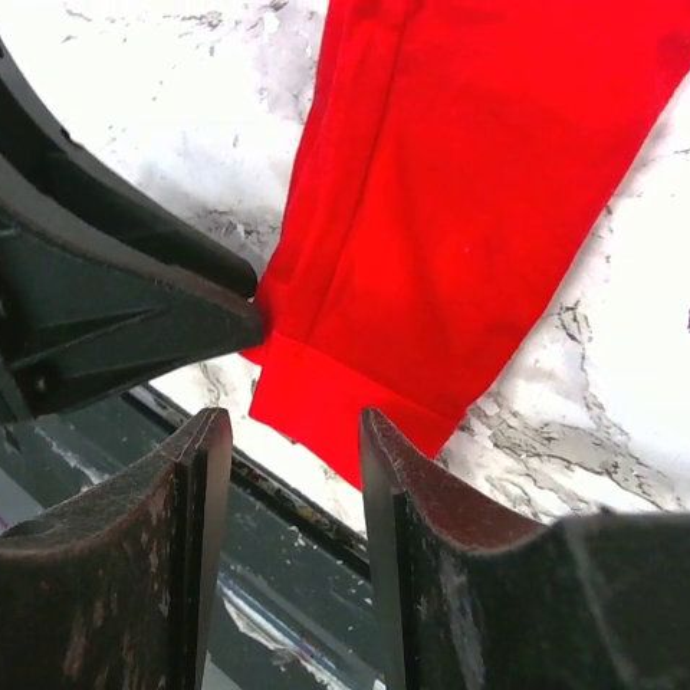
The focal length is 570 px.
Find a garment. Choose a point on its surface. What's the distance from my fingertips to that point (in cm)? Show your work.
Where the fingertips would meet: at (294, 423), depth ≈ 14.9 cm
Garment: at (476, 128), depth ≈ 16.2 cm
Ahead = object depth − fingertip depth = 16.2 − 14.9 = 1.3 cm
Right of the fingertips ≈ 5.2 cm
Down from the fingertips ≈ -8.3 cm
Distance = √(ahead² + right² + down²) = √(1.3² + 5.2² + (-8.3)²) = 9.9 cm
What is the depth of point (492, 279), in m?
0.171
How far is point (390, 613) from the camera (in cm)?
8.7
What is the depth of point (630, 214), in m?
0.158
